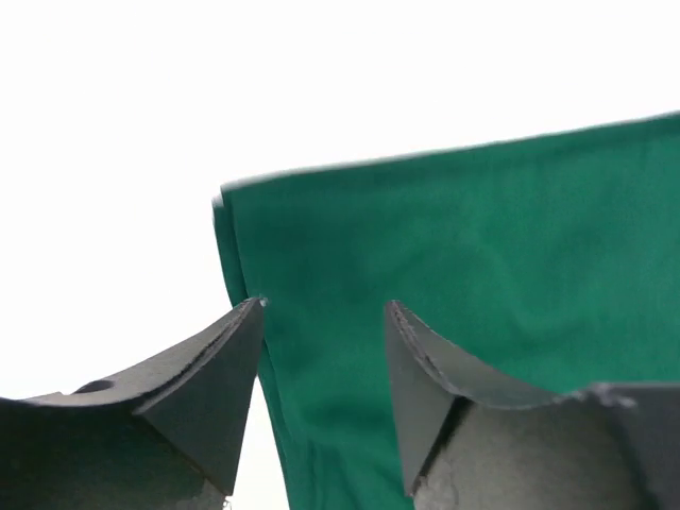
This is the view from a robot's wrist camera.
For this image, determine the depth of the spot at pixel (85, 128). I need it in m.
approx. 0.208 m
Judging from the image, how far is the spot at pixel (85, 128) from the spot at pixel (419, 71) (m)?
approx. 0.181 m
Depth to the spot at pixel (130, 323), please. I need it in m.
approx. 0.232 m
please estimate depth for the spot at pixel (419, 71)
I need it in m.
approx. 0.239 m
